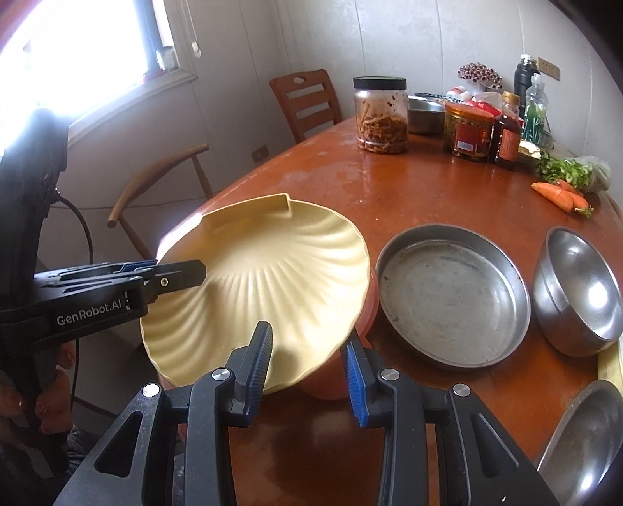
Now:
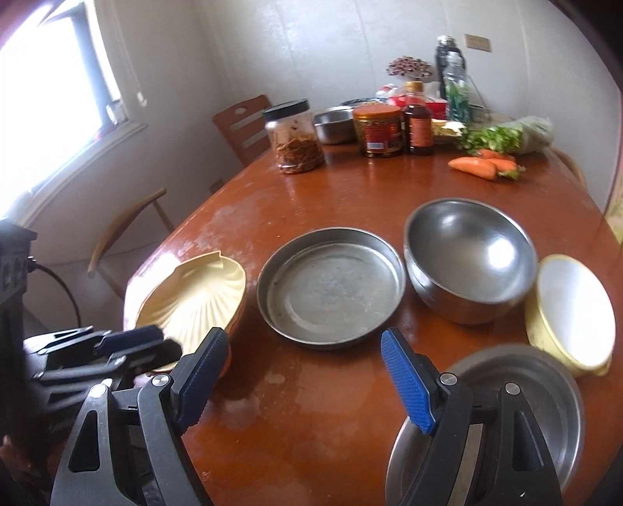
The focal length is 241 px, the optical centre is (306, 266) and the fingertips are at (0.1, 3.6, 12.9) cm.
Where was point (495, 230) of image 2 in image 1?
[597, 271]
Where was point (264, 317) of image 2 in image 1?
[388, 318]
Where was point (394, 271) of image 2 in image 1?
[513, 291]
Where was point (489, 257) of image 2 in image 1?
[589, 296]
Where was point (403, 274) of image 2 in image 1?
[527, 296]
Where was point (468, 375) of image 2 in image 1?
[577, 411]
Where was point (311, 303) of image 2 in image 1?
[431, 310]
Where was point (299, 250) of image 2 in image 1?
[413, 243]
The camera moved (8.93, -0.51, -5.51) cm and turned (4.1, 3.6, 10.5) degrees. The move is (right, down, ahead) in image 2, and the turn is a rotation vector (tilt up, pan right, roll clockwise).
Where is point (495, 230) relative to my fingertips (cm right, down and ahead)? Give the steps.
Same point in image 1: (597, 271)
Lens distortion: too large to triangulate
Depth ≈ 16.4 cm
Right of the camera ≈ 16.9 cm
Down from the camera ≈ -3.2 cm
Offset = (right, down, depth) - fingertips = (16.9, -3.2, 16.4) - (0.1, 3.6, 12.9) = (16.8, -6.8, 3.5) cm
Between the fingers? no
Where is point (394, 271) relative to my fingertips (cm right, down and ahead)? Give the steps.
Same point in image 1: (513, 291)
Lens distortion: too large to triangulate
Depth ≈ 22.1 cm
Right of the camera ≈ 8.4 cm
Down from the camera ≈ 0.5 cm
Offset = (right, down, depth) - fingertips = (8.4, 0.5, 22.1) - (0.1, 3.6, 12.9) = (8.3, -3.1, 9.2) cm
Between the fingers? no
